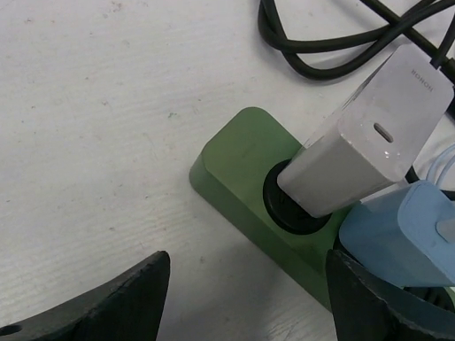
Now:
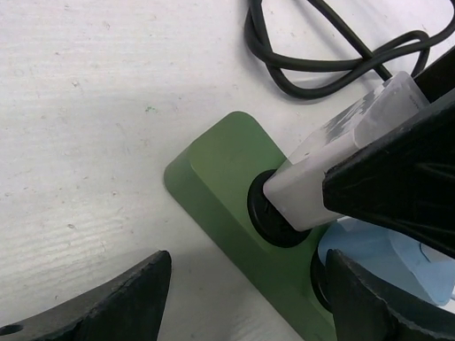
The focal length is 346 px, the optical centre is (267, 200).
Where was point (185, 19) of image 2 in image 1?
[198, 21]
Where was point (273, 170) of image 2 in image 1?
[288, 160]
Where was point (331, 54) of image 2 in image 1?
[354, 26]
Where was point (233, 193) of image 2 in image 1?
[248, 187]
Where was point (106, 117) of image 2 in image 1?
[134, 128]
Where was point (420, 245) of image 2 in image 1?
[436, 225]
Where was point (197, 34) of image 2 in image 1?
[212, 34]
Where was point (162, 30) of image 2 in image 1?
[177, 37]
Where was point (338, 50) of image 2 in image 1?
[363, 19]
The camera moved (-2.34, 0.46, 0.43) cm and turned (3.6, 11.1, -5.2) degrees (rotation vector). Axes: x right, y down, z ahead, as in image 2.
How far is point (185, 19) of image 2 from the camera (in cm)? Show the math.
In image 1: (198, 21)
Lens distortion: small
Corrected for the turn = (198, 21) rotated by (-3.6, -11.1, 5.2) degrees = (144, 30)
Disparity in x = 144 − 185 = -41 px
Pixels from centre = 144 − 267 = -123 px
Depth = (focal length × move right − pixels from centre × move ahead) / disparity = (346 × (-2.34) − (-123) × 0.43) / (-41) = (-809.64 − (-52.89)) / (-41) = -756.75 / (-41) = 18.5 cm
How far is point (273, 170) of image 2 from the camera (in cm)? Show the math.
In image 1: (288, 160)
Lens distortion: small
Corrected for the turn = (288, 160) rotated by (-3.6, -11.1, 5.2) degrees = (223, 181)
Disparity in x = 223 − 273 = -50 px
Pixels from centre = 223 − 267 = -44 px
Depth = (focal length × move right − pixels from centre × move ahead) / disparity = (346 × (-2.34) − (-44) × 0.43) / (-50) = (-809.64 − (-18.92)) / (-50) = -790.72 / (-50) = 15.8 cm
